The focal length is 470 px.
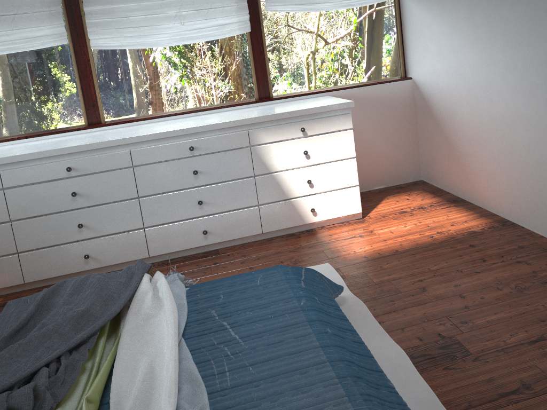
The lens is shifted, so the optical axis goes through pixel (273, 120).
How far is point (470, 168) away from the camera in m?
3.41

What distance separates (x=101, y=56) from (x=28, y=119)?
28.5 inches

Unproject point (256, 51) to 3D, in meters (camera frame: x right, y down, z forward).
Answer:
(-0.14, -0.57, 3.82)

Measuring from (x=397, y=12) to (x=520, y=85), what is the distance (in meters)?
1.49

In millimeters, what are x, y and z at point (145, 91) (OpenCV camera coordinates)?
(-1013, -228, 3676)

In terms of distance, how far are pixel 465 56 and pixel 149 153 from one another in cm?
226

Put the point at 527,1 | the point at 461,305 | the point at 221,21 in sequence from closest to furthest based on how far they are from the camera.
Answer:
1. the point at 461,305
2. the point at 527,1
3. the point at 221,21

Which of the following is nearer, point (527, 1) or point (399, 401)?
point (399, 401)

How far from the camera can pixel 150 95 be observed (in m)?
3.69

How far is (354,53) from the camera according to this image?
4.01m

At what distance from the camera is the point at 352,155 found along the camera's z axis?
3343 mm

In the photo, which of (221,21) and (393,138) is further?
(393,138)

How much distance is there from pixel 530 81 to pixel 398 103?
1.38 meters

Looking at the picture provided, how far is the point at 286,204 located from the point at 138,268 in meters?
1.38

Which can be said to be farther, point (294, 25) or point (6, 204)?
point (294, 25)

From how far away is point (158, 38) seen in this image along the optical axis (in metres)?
3.56

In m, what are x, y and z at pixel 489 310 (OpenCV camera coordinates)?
(1.00, 0.88, 2.15)

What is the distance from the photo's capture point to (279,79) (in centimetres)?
390

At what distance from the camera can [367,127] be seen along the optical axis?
3985mm

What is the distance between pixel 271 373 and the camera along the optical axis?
148cm

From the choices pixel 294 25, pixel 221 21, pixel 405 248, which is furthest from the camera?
pixel 294 25

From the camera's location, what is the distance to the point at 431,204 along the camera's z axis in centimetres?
355

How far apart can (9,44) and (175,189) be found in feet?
5.30
